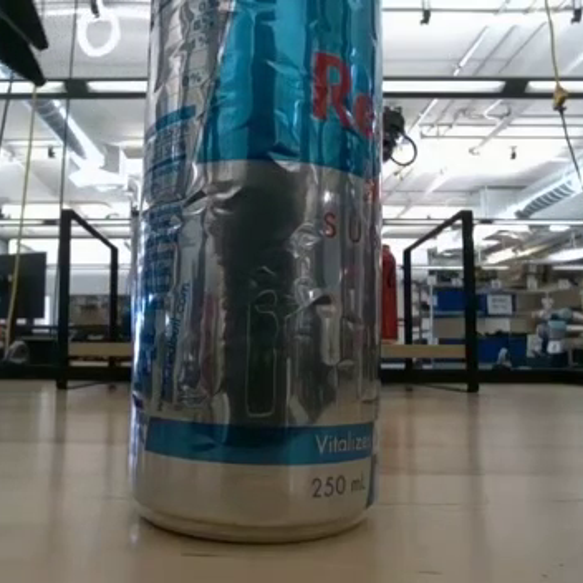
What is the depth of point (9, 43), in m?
0.550
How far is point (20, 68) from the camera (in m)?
0.547
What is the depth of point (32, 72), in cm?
55.0
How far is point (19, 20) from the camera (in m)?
0.477
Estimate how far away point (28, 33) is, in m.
0.482
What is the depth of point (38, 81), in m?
0.551
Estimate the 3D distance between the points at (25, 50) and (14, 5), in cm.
8.1
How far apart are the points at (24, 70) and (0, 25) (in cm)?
5.5
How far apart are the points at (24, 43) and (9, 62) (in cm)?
2.7
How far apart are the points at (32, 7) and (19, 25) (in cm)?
2.1
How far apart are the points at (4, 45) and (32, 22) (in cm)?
8.5
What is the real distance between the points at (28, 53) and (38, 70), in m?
0.021
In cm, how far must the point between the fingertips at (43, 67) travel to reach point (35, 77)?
3.3
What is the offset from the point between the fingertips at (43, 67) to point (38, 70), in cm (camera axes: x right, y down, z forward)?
-1.5, -0.9, 2.9
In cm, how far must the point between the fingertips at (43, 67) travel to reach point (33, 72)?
3.4
